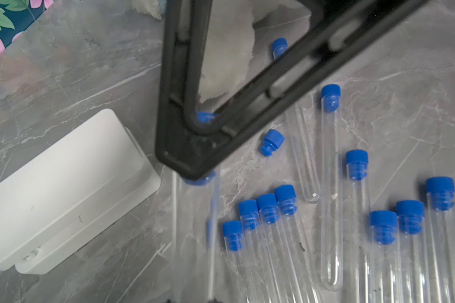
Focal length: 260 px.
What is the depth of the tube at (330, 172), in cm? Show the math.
Real size ≈ 15.7 cm
Edge pixels: (330, 84), (331, 289)
Size in the image = √((331 - 330)² + (289 - 84)²) = 205 px
Depth = focal length × real size / size in the image = 260 × 15.7 / 205 = 19.9 cm
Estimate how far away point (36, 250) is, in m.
0.220
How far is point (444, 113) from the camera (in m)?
0.215
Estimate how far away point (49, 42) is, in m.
0.377
